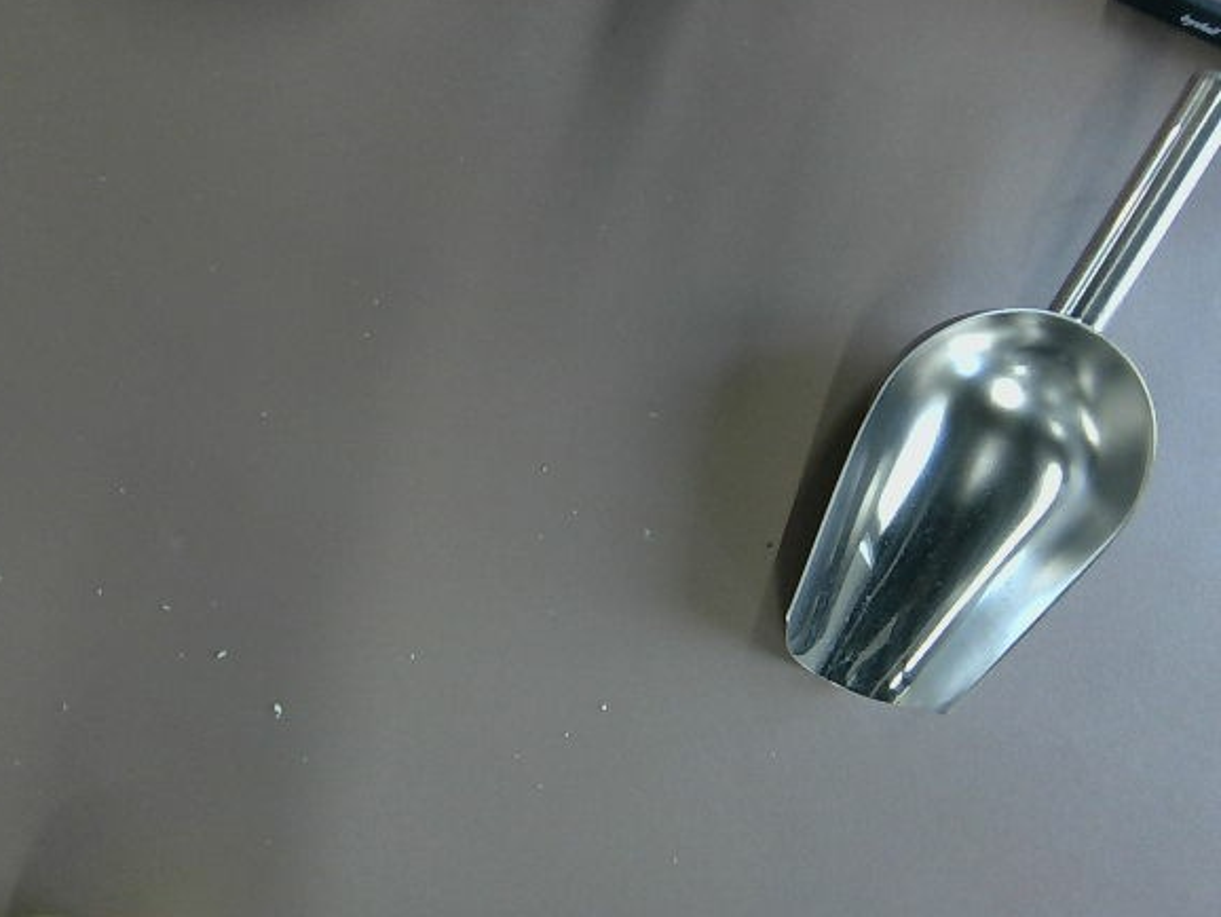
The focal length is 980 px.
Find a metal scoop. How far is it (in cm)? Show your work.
Pixel: (1002, 453)
Endpoints: (961, 320), (1140, 490)
Span in pixels = sqrt((1140 - 961)^2 + (490 - 320)^2) = 247 px
Physical span: about 8.5 cm
Distance from the camera = focal length * physical span / span in pixels = 980 * 8.5 / 247 = 33.7 cm
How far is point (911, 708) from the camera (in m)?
0.364
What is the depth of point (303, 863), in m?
0.339
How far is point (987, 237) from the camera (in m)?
0.367
